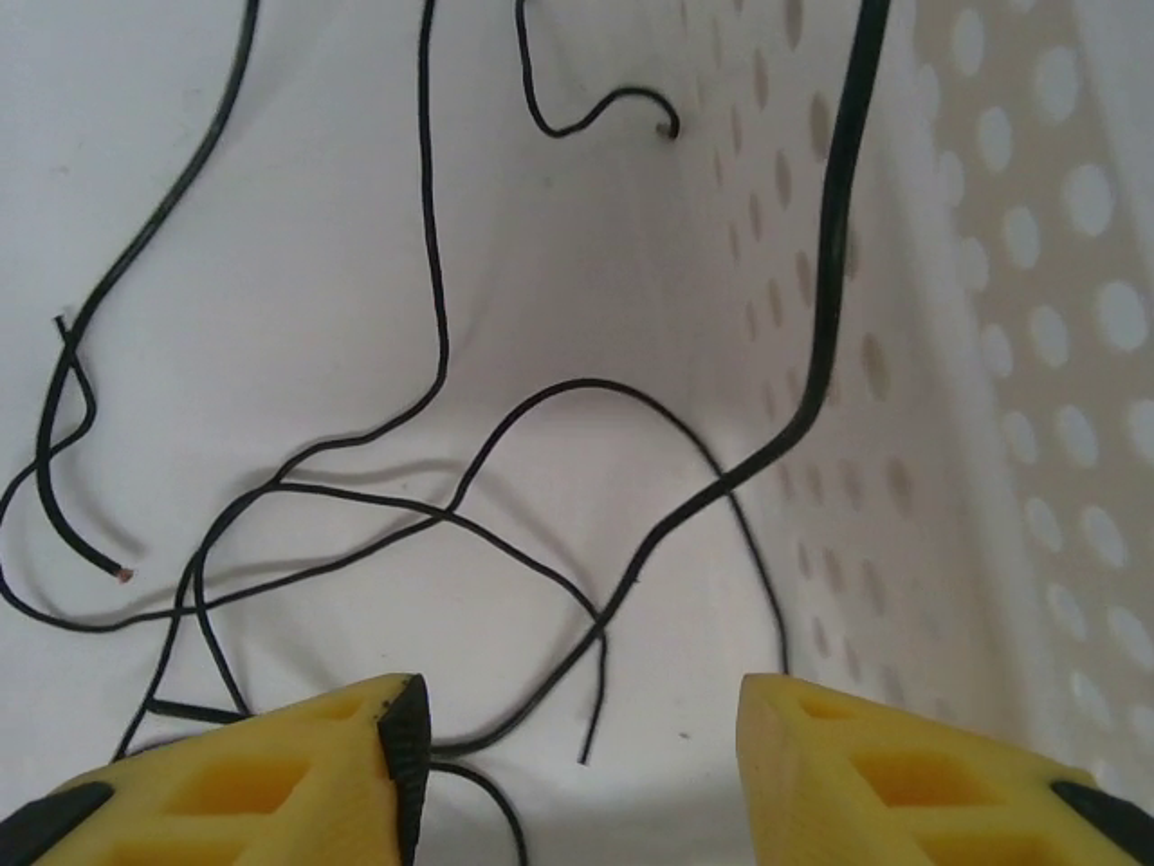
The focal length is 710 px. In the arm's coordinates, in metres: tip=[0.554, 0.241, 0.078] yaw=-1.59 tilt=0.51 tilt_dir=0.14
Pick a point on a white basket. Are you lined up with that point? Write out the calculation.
White basket: pixel (271, 350)
Going straight down, the gripper lands at: (604, 619)
Offset right in the image: about -0.073 m
Offset up in the image: about 0.059 m
Image right, in the arm's axes = (cos(yaw), sin(yaw)) = (cos(-1.59), sin(-1.59)) = (-0.019, -1.000)
Image up, in the arm's axes = (-sin(yaw), cos(yaw)) = (1.000, -0.019)
Move = offset right * image right + offset up * image up = -0.073 * (-0.019, -1.000) + 0.059 * (1.000, -0.019) = (0.060, 0.072) m
Goal = tip + move = (0.554, 0.241) + (0.060, 0.072) = (0.614, 0.313) m
Length of the move = sqrt(0.060^2 + 0.072^2) = 0.094 m
Lined up (within 0.02 m)? 0.094 >= 0.02, so no
